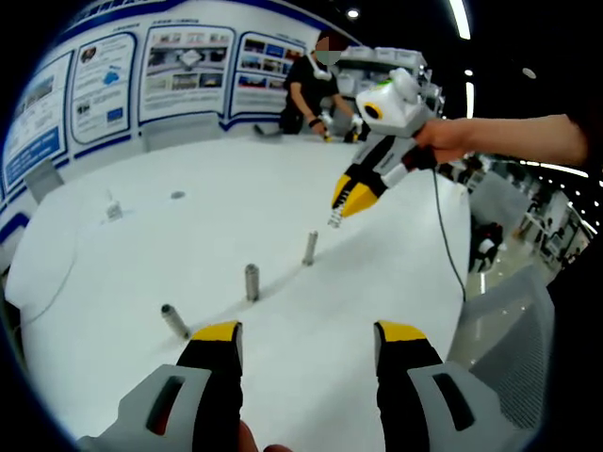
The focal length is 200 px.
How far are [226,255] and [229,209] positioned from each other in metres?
0.138

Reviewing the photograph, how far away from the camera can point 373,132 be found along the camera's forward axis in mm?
249

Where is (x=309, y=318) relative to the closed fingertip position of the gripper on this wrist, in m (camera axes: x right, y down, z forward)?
(0.002, 0.049, 0.113)

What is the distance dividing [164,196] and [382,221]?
535 mm

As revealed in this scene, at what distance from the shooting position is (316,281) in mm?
281

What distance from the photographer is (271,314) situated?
0.225 meters

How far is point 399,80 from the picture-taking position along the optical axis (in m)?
0.154

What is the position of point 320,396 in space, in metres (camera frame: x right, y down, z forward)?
(0.016, 0.168, 0.150)

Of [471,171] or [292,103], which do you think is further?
[471,171]

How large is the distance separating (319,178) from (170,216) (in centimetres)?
44.8

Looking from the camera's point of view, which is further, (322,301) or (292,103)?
(292,103)

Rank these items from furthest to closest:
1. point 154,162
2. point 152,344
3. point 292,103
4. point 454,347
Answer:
point 292,103
point 154,162
point 454,347
point 152,344

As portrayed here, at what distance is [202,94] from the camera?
149.4cm

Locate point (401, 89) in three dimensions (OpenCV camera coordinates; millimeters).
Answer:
(107, -155, 161)

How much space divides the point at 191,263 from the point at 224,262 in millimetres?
52

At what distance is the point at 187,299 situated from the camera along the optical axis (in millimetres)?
213

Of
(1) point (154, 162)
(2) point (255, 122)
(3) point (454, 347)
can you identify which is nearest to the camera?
(3) point (454, 347)

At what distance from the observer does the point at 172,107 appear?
53.65 inches

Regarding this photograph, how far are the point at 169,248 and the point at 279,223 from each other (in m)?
0.210

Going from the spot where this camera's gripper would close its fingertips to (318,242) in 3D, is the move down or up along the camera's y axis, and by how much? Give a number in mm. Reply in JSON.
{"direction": "up", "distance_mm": 37}

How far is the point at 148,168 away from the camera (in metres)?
0.528

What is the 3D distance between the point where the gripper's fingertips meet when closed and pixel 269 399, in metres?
0.115

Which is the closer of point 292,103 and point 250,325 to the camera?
point 250,325

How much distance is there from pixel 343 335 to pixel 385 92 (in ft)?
0.943

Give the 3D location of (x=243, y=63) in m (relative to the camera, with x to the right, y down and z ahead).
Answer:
(-0.673, -1.835, 1.545)

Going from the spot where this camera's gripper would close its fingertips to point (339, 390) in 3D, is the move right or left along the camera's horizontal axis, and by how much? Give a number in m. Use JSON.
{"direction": "right", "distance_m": 0.033}

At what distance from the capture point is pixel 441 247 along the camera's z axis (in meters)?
0.414
